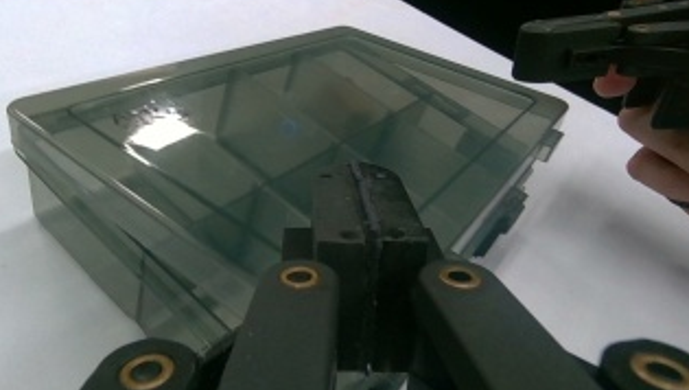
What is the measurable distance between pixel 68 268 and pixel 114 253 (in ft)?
0.137

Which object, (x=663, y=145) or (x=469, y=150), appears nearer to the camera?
(x=469, y=150)

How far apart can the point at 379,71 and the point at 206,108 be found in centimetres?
11.6

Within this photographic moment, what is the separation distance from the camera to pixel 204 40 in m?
0.315

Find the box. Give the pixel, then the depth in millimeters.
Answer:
(200, 154), 164 millimeters

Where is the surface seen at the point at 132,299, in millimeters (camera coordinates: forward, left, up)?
(143, 67, -33)

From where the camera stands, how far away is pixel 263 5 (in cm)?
39.6

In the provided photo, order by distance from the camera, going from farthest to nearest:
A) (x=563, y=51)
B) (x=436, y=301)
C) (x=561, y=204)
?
(x=561, y=204)
(x=563, y=51)
(x=436, y=301)

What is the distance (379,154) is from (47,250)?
134mm

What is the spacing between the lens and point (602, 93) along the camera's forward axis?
251mm

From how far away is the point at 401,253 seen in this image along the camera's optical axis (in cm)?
8.3

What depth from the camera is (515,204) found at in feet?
0.739

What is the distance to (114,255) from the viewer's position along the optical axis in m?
0.130

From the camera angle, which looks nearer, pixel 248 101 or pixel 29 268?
pixel 29 268

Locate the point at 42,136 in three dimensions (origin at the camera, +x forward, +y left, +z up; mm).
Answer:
(138, 93, 18)

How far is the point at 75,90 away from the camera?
158 mm

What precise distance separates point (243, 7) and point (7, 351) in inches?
12.47

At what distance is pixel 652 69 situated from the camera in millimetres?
215
